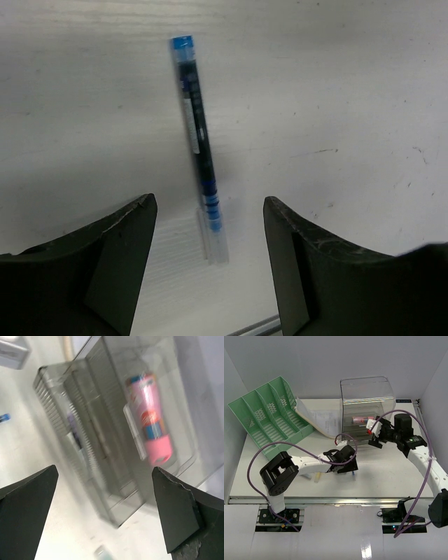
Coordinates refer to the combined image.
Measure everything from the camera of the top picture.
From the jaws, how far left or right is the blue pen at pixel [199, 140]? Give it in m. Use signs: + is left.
+0.005
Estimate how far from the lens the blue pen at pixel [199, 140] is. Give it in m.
0.148
